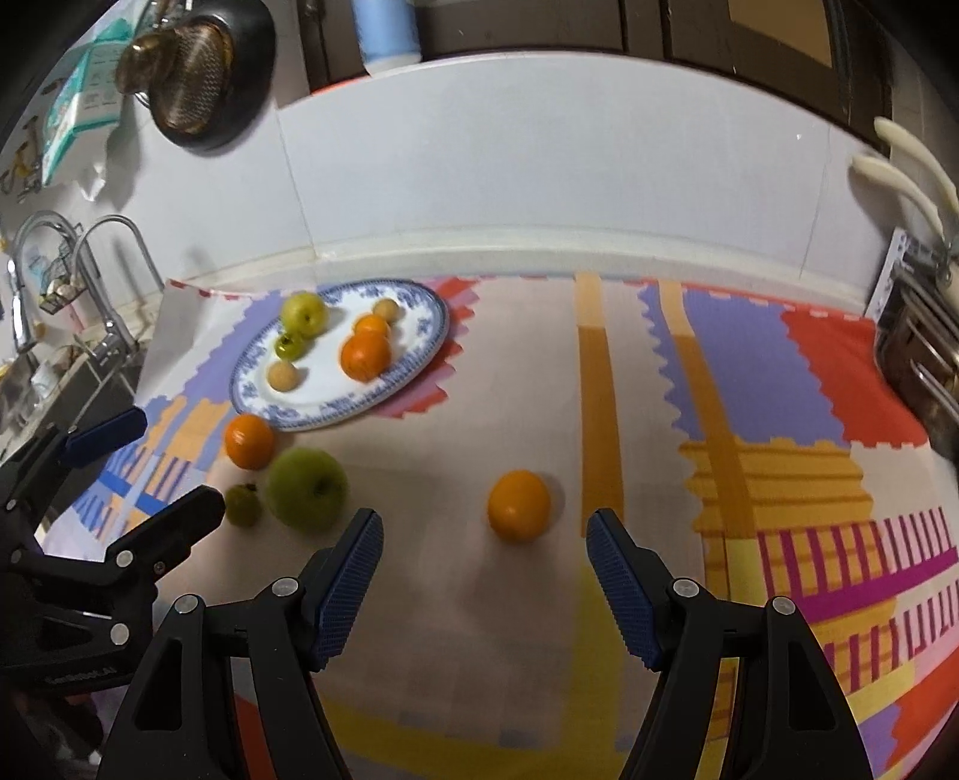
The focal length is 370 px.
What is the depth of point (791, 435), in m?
0.209
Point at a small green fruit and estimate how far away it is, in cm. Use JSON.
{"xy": [244, 510], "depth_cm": 19.2}
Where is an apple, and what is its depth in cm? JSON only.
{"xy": [307, 486], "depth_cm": 17.5}
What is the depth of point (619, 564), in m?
0.085
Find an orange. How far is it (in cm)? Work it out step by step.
Pixel: (517, 507)
Edge pixels: (519, 470), (519, 541)
Apparent size = 541 - 470 = 71 px
Real size ≈ 3.6 cm
Depth = focal length × real size / apparent size = 370 × 3.6 / 71 = 18.8 cm
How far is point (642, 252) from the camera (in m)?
0.322
